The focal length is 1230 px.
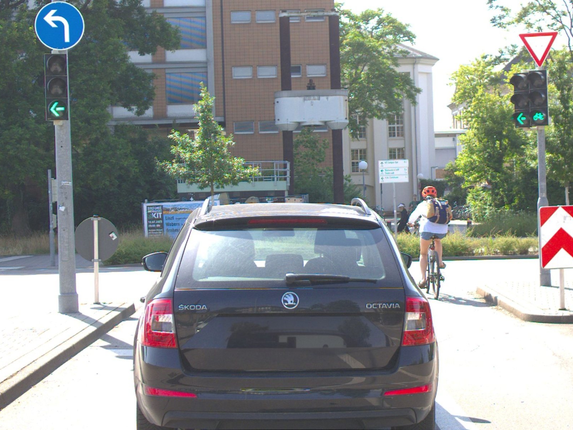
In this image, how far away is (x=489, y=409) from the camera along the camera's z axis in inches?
348

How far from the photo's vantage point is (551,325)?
1447 centimetres

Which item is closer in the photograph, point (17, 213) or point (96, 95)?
point (96, 95)

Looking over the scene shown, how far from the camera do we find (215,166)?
1669 inches

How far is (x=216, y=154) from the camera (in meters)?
42.6

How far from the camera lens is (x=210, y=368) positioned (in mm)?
6291

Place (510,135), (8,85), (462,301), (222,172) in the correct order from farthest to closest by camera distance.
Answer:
(510,135), (8,85), (222,172), (462,301)

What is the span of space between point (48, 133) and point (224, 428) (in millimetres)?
47605

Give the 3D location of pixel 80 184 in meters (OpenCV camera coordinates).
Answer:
(-9.14, -1.33, 54.41)

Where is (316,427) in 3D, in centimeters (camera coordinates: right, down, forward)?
(15, 107, 622)

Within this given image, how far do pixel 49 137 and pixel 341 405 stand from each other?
159 ft

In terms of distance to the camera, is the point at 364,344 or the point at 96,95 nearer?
the point at 364,344

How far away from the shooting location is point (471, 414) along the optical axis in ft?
28.5

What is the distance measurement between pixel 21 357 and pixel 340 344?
209 inches

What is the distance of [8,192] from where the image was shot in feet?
174

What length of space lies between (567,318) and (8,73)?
41.1m

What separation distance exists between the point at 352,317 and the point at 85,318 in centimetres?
880

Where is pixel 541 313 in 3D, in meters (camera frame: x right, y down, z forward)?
(3.09, 1.19, 14.84)

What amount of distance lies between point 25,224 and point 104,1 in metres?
11.6

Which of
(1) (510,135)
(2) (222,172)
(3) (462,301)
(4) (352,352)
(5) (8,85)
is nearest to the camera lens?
(4) (352,352)

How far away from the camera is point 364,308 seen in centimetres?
633

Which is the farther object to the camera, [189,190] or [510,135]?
[510,135]

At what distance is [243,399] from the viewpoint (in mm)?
6168
